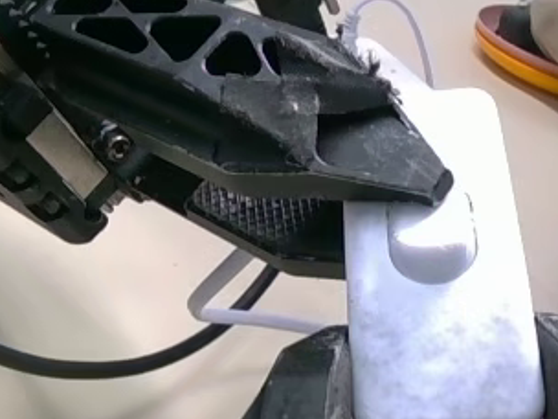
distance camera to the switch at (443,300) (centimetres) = 9.6
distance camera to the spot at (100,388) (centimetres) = 26.4
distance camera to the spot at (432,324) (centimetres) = 9.5
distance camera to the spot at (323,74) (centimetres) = 11.2
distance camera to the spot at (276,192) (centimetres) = 11.2
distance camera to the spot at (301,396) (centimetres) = 7.7
